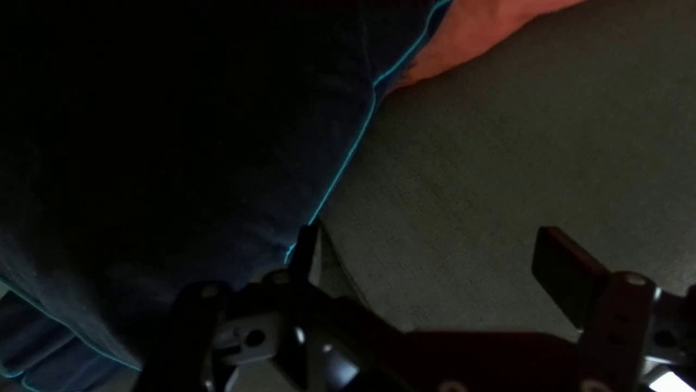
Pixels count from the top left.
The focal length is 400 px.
Tell me if point 65,252 is beyond 30 cm from the camera. no
Compute the depth of point 362,184 in camera coordinates. Give it in cm. 48.0 cm
Does point 425,248 sit beyond the 22 cm mark from the camera? yes
Compute the depth of point 596,99 in camera coordinates. Give it in cm. 36.7 cm
Point 444,231 and point 593,334: which one is nearer to the camera? point 593,334
